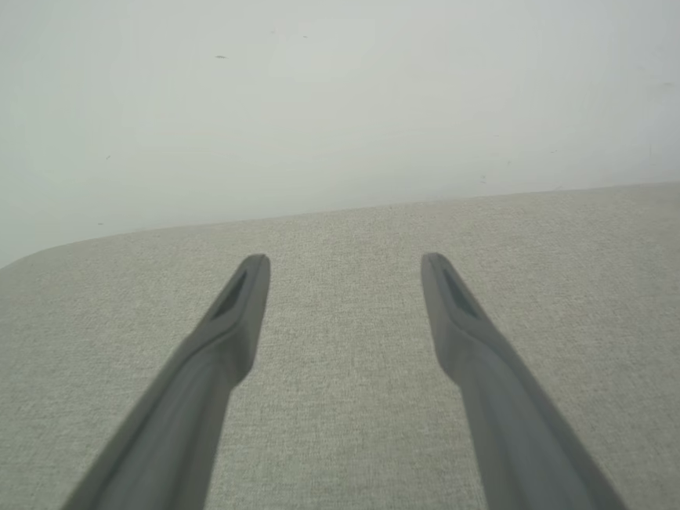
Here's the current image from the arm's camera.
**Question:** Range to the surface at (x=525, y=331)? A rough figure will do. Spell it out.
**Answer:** twenty-four centimetres

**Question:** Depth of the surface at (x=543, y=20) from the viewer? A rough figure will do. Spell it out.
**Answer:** forty-nine centimetres

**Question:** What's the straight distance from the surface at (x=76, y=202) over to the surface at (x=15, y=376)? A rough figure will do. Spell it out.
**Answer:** forty-seven centimetres

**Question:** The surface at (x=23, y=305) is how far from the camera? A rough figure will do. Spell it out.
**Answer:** thirty-five centimetres

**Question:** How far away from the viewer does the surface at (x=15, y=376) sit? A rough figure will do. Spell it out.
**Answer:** twenty-seven centimetres

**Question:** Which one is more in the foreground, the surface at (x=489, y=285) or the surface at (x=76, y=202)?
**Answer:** the surface at (x=489, y=285)

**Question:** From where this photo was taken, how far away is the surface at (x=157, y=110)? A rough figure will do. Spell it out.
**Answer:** fifty-six centimetres

